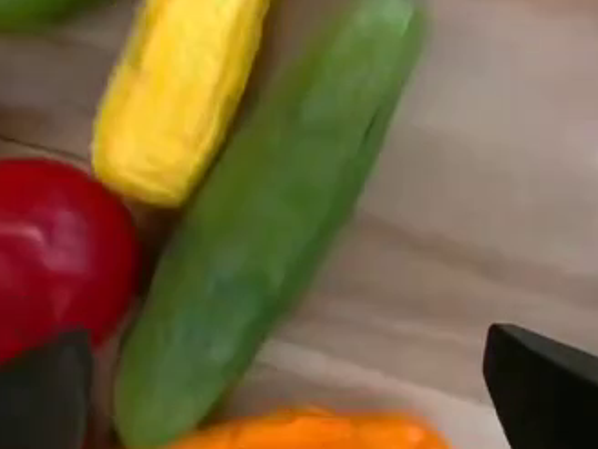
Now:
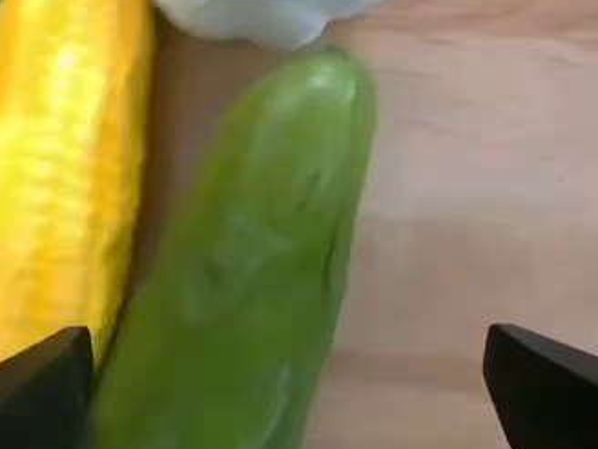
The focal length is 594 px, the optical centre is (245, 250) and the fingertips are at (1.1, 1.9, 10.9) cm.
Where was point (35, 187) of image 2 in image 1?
[189, 43]
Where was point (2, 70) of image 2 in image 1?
out of view
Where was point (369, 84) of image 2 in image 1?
[417, 16]
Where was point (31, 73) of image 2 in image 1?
out of view
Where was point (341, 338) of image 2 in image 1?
[366, 205]
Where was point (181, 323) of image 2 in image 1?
[264, 154]
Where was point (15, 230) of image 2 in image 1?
[171, 71]
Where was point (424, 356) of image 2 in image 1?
[422, 231]
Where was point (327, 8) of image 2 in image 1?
out of view
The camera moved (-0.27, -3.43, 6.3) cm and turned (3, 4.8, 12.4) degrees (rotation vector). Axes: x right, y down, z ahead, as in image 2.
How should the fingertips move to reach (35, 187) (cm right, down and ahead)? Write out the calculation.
In image 1: (189, 43)
Lens distortion: small
Without the rotation = (189, 43) rotated by (-3, -4.8, -12.4) degrees = (100, 96)
Parallax in y = 96 - 187 = -91 px
Pixels from centre = 96 - 250 = -154 px
Depth = (focal length · move down - pixels from centre · move ahead) / parallax = (594 · (-3.43) - (-154) · 6.3) / (-91) = (-2037.42 - (-970.2)) / (-91) = -1067.22 / (-91) = 11.7 cm
Right of the camera = (x - centre x) · depth / focal length = (35 - 245) · 11.7 / 594 = -4.1 cm
Down from the camera = (y - centre y) · depth / focal length = (187 - 250) · 11.7 / 594 = -1.2 cm
Offset = (right, down, depth) - fingertips = (-4.1, -1.2, 11.7) - (1.1, 1.9, 10.9) = (-5.2, -3.1, 0.8) cm
Between the fingers? no
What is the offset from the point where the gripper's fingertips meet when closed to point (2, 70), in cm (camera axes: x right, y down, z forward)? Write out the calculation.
In image 1: out of view, so can't triangulate
Depth by eye ≈ 12.0 cm
Right of the camera = (x - centre x) · depth / focal length = (2 - 245) · 12.0 / 594 = -4.9 cm
Down from the camera = (y - centre y) · depth / focal length = (70 - 250) · 12.0 / 594 = -3.6 cm
Offset = (right, down, depth) - fingertips = (-4.9, -3.6, 12.0) - (1.1, 1.9, 10.9) = (-6.0, -5.5, 1.1) cm
Between the fingers? no
